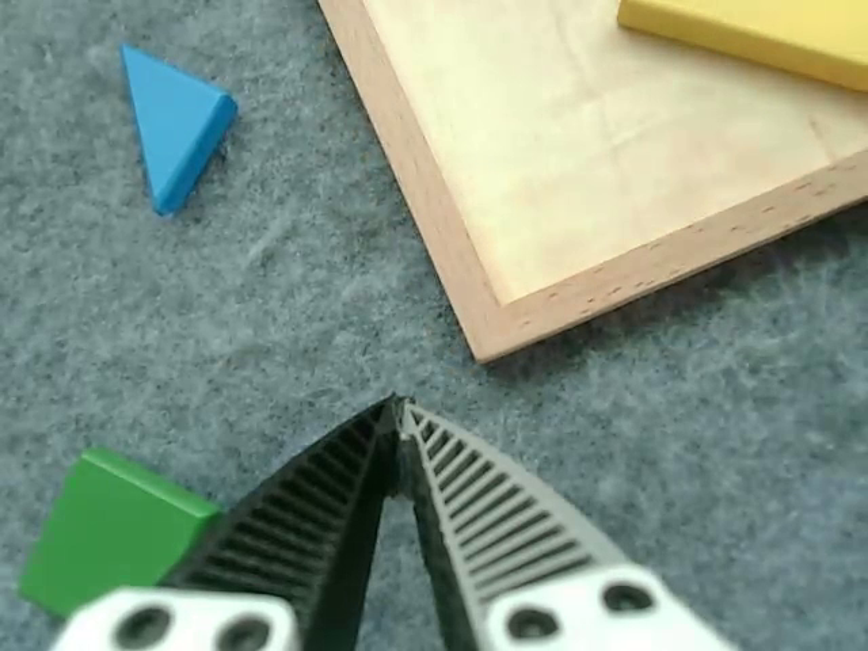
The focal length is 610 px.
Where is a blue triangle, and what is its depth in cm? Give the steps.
Pixel: (185, 114)
Opposite edges: (139, 131), (236, 110)
Size in the image = sqrt((236 - 139)^2 + (131 - 110)^2) = 99 px
Actual size: about 2.4 cm
Distance = focal length * actual size / size in the image = 610 * 2.4 / 99 = 14.8 cm
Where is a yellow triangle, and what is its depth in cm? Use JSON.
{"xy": [815, 40], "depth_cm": 12.9}
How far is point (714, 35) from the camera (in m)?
0.14
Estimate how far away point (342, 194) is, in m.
0.15
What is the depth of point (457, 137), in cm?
14.5
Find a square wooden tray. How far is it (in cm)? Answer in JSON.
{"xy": [583, 162], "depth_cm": 14.0}
